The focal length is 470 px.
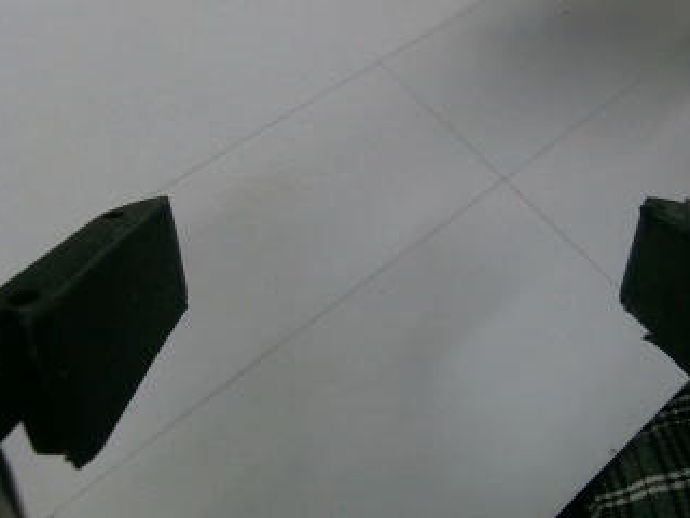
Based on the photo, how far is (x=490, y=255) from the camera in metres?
0.195

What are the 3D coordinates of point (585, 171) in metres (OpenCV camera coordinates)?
(0.111, -0.040, 0.209)

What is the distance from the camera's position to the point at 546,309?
18.4 cm

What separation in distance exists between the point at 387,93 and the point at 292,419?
0.160 metres

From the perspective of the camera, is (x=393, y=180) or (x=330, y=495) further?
(x=393, y=180)

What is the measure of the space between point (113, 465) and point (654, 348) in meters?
0.207

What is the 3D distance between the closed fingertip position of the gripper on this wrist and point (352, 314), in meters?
0.086

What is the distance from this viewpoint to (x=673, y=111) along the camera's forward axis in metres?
0.220

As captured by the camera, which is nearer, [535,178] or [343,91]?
[535,178]

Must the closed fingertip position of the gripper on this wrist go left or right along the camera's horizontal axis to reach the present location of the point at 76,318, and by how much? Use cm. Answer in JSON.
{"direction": "left", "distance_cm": 4.8}

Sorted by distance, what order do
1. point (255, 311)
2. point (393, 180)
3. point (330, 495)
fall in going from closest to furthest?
point (330, 495) < point (255, 311) < point (393, 180)

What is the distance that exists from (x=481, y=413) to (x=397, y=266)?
66mm

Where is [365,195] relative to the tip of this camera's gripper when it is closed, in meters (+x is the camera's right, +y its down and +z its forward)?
(-0.002, -0.024, 0.103)

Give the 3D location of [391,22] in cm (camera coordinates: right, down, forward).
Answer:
(2.6, -12.9, 25.5)

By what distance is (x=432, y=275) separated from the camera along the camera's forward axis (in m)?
0.193

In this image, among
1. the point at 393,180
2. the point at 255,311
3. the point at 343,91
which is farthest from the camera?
the point at 343,91

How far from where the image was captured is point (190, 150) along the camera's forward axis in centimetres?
22.6

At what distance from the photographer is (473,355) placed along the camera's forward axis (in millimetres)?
178

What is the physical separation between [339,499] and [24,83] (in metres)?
0.253

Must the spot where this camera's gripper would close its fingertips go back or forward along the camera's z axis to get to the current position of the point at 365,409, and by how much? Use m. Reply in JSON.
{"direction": "forward", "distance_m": 0.065}

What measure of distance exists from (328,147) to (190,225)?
0.072m

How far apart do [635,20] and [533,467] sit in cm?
24.0

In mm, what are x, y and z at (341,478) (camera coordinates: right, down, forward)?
(-1, 77, 164)

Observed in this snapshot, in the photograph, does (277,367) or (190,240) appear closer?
(277,367)

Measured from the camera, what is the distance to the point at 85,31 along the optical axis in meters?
0.264

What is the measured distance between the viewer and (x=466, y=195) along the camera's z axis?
0.681ft

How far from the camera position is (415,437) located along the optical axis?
0.168 metres
